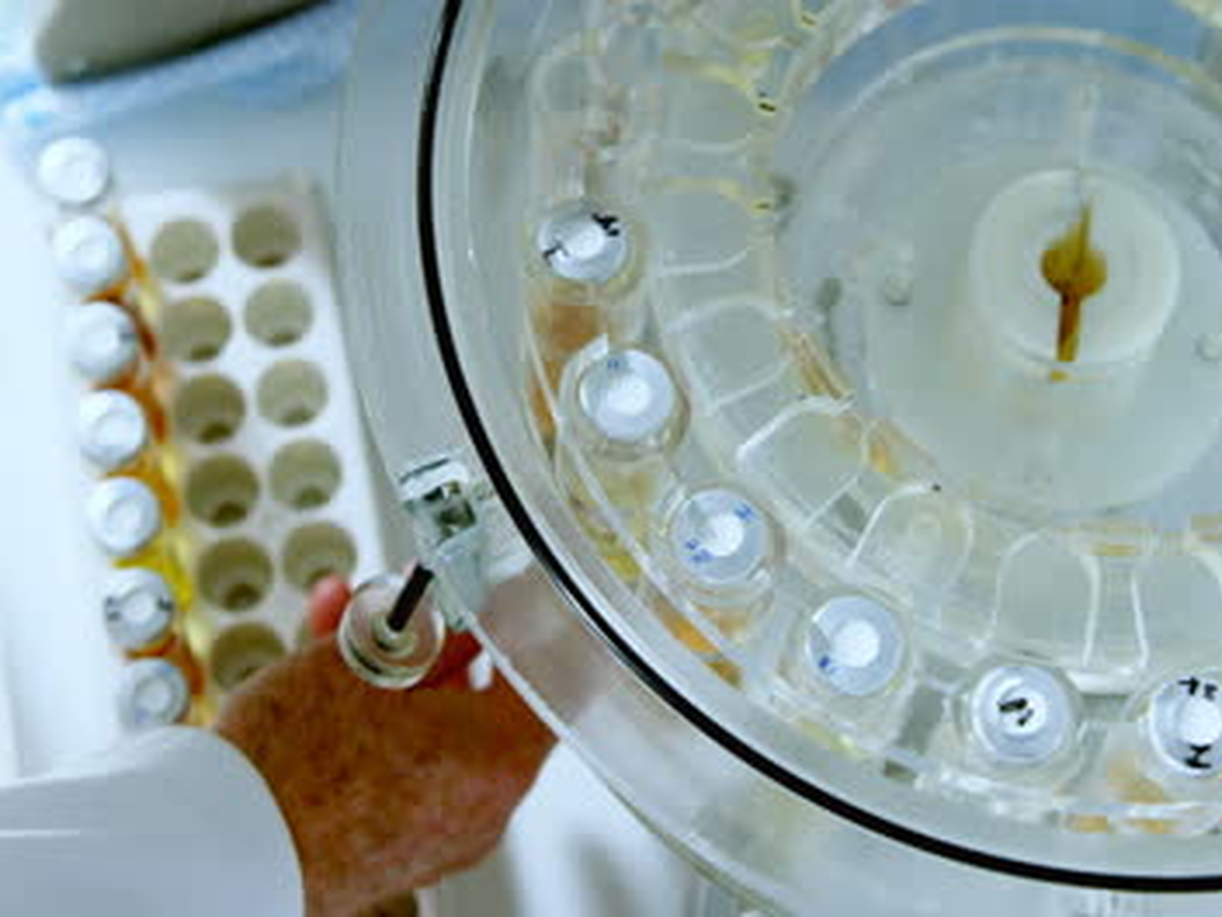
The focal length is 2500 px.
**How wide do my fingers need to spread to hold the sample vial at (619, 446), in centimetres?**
2.4 centimetres.

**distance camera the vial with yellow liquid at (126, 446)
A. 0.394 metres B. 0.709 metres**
B. 0.709 metres

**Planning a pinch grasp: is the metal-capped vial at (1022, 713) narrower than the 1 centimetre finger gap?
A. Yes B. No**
B. No

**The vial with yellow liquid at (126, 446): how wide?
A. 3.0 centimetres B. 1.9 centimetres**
B. 1.9 centimetres

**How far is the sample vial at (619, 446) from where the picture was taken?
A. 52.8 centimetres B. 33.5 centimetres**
A. 52.8 centimetres

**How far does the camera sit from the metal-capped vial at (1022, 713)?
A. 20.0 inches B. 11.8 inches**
A. 20.0 inches

